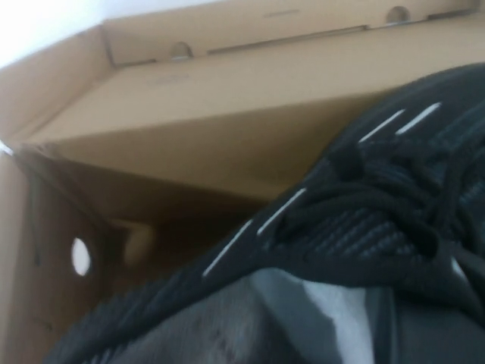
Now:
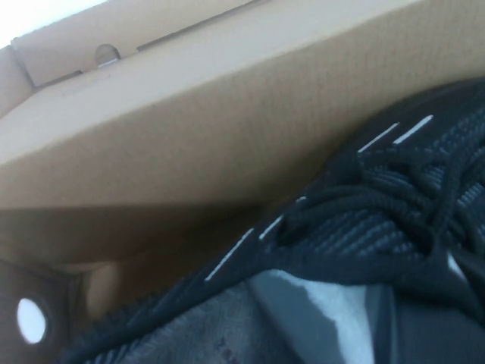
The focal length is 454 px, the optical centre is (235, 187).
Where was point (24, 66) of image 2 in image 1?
[109, 45]
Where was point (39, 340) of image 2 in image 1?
[83, 275]
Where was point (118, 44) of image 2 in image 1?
[193, 44]
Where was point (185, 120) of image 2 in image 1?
[247, 129]
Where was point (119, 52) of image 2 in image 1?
[192, 52]
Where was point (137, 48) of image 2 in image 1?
[207, 52]
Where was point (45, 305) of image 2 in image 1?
[91, 248]
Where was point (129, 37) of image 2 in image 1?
[203, 41]
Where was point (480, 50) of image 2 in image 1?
out of view
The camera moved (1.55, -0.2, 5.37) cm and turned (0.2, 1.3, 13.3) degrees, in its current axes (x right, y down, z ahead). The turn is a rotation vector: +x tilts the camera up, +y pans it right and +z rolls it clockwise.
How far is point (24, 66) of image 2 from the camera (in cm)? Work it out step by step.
In image 1: (109, 45)
Lens distortion: small
Corrected for the turn = (109, 45) rotated by (-0.2, -1.3, -13.3) degrees = (69, 80)
Disparity in x = 69 − 24 = 45 px
Pixels from centre = 69 − 235 = -166 px
Depth = (focal length × move right − pixels from centre × move ahead) ÷ disparity = (454 × 1.55 − (-166) × 5.37) ÷ 45 = (703.7 − (-891.42)) ÷ 45 = 1595.12 ÷ 45 = 35.4 cm
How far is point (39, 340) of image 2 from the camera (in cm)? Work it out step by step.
In image 1: (83, 275)
Lens distortion: small
Corrected for the turn = (83, 275) rotated by (-0.2, -1.3, -13.3) degrees = (96, 311)
Disparity in x = 96 − 39 = 57 px
Pixels from centre = 96 − 235 = -139 px
Depth = (focal length × move right − pixels from centre × move ahead) ÷ disparity = (454 × 1.55 − (-139) × 5.37) ÷ 57 = (703.7 − (-746.43)) ÷ 57 = 1450.13 ÷ 57 = 25.4 cm
